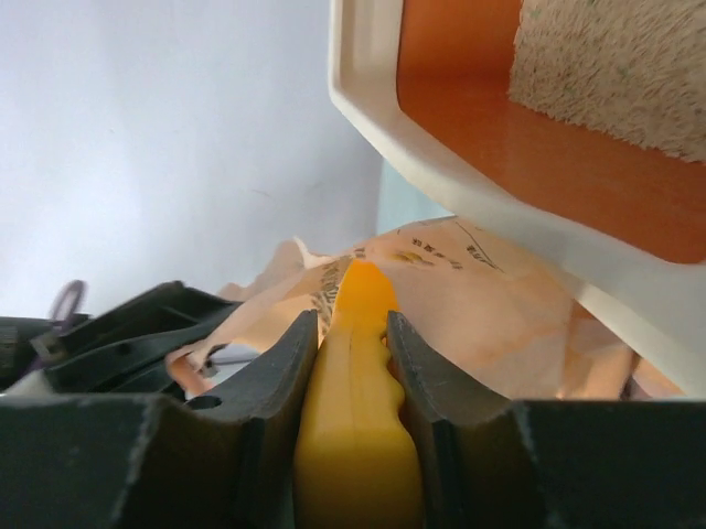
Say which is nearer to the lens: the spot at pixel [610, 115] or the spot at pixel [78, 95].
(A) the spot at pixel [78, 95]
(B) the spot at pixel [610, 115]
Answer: (B) the spot at pixel [610, 115]
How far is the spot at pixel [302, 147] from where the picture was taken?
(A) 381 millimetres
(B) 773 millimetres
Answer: (B) 773 millimetres
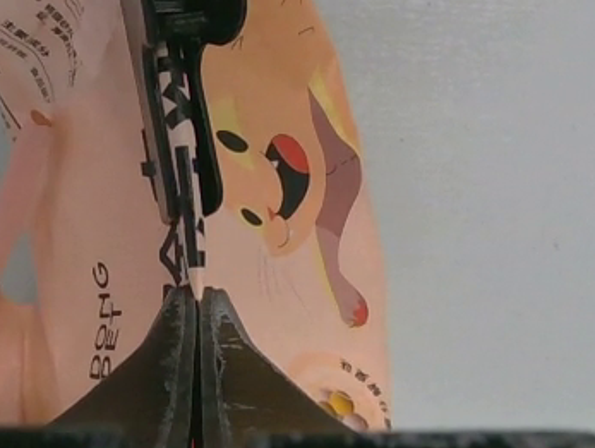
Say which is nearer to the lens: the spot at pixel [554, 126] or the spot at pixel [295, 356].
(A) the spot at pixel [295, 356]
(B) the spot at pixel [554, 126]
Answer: (A) the spot at pixel [295, 356]
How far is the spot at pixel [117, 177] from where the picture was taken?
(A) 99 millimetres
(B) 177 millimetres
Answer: (B) 177 millimetres
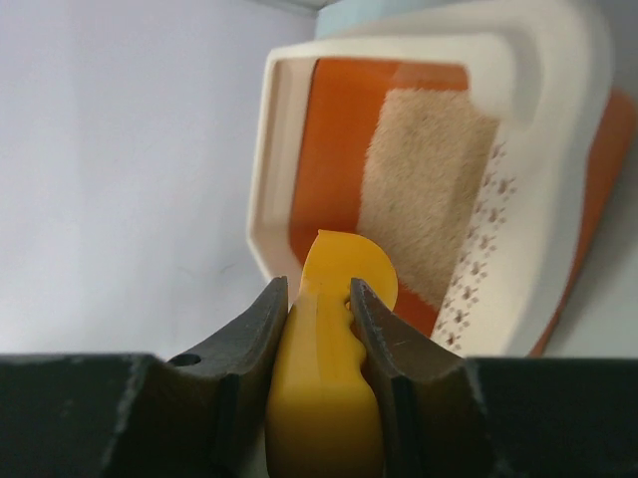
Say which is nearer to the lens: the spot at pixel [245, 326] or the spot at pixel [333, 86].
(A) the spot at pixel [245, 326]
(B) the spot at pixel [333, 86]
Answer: (A) the spot at pixel [245, 326]
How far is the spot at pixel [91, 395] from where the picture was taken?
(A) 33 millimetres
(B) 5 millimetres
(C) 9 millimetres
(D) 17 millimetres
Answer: (A) 33 millimetres
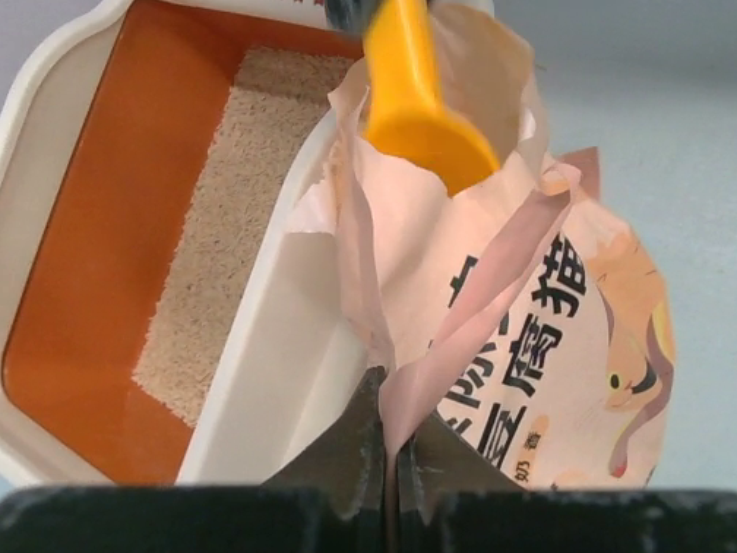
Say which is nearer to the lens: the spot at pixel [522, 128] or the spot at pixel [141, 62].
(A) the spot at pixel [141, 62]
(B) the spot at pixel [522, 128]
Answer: (B) the spot at pixel [522, 128]
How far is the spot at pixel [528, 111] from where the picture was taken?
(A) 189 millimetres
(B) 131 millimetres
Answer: (A) 189 millimetres
